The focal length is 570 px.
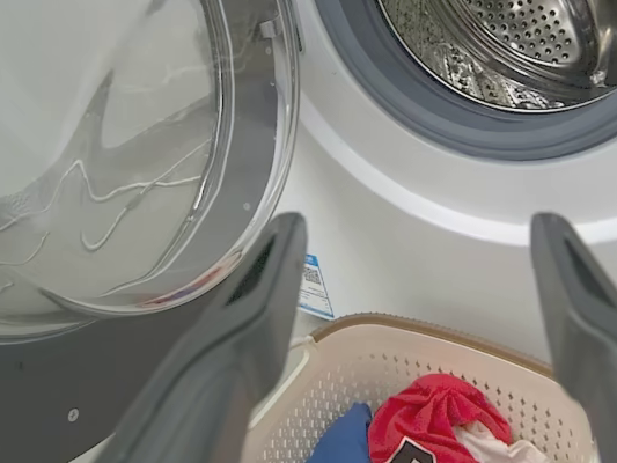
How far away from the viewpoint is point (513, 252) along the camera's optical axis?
522mm

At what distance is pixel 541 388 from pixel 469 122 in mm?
256

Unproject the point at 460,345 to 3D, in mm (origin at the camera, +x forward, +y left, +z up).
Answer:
(558, -150, -113)

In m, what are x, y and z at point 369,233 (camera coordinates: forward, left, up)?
(0.632, -0.068, -0.001)

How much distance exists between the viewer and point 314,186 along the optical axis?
64.5cm

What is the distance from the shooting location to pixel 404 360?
2.005 feet

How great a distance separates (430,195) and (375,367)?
20.2 cm

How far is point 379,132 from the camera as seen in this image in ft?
1.855

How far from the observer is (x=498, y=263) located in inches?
21.37

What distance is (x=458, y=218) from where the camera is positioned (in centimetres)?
55.5

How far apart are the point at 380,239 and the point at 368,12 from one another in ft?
0.785

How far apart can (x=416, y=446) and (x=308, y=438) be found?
0.416 feet

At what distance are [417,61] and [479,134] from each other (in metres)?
0.104

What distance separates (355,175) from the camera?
59.7 centimetres

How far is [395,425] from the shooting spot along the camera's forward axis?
1.805 feet

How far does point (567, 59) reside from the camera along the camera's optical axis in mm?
757

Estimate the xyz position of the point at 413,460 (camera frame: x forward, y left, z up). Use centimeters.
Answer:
(53.3, -9.8, -21.2)
